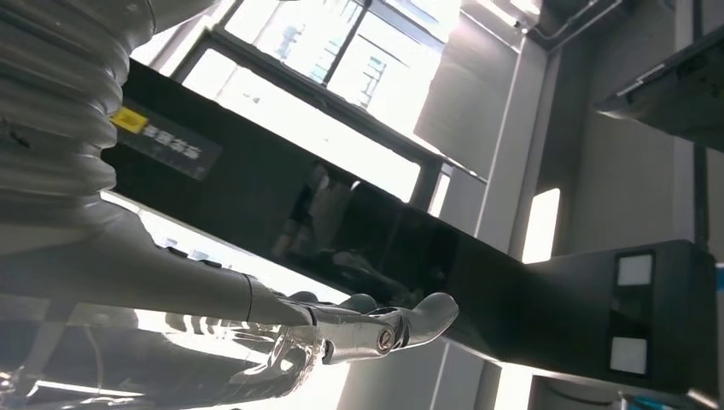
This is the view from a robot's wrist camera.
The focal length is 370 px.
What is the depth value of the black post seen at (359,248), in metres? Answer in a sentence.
The black post seen at (359,248) is at a depth of 0.45 m.
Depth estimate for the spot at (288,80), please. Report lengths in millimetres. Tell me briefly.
The depth of the spot at (288,80) is 2842 mm.
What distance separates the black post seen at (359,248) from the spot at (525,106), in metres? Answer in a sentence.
The real-world distance between the black post seen at (359,248) and the spot at (525,106) is approximately 3.89 m.
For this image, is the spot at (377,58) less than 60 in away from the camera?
no
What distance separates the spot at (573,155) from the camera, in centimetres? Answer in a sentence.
Seen from the camera, the spot at (573,155) lies at a depth of 350 cm.
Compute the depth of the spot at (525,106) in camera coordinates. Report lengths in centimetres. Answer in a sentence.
The estimated depth of the spot at (525,106) from the camera is 377 cm.
